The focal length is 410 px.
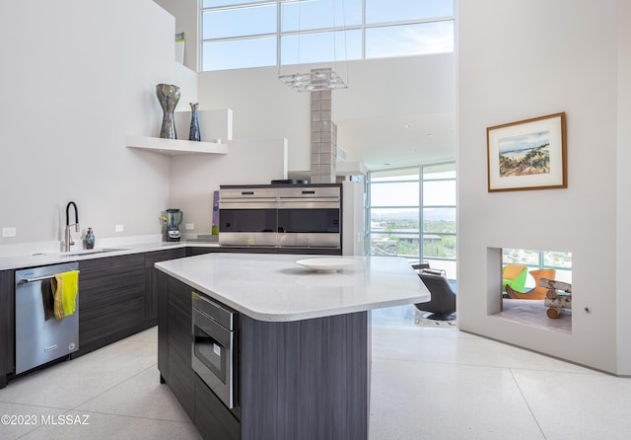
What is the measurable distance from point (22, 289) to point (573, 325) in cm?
414

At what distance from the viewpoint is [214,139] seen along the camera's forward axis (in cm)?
561

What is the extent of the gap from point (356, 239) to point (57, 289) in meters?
3.20

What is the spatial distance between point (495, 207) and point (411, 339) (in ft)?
4.87

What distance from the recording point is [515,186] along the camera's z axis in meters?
3.70

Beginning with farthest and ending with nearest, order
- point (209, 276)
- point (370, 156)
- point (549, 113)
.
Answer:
1. point (370, 156)
2. point (549, 113)
3. point (209, 276)

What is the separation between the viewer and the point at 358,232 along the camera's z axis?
528 centimetres

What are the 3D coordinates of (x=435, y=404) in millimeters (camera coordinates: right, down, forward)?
(729, 1126, 2496)

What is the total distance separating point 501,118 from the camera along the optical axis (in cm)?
382

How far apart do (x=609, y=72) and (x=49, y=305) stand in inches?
178

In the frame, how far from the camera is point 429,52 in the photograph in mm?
5902

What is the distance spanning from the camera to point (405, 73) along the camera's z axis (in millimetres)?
5809

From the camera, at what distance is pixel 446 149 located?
8.64 m

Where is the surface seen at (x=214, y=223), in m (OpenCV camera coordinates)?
(-1.38, 0.05, 5.59)

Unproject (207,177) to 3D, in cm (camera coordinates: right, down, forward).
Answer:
(-149, -59, 566)

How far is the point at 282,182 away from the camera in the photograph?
17.0 ft

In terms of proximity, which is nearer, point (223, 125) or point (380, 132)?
point (223, 125)

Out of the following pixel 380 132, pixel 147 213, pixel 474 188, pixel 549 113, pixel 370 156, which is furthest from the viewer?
pixel 370 156

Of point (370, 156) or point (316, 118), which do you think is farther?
point (370, 156)

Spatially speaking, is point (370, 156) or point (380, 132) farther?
point (370, 156)

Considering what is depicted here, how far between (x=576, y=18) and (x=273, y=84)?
13.6ft

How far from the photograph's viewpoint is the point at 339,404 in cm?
159

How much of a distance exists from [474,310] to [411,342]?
2.56 ft
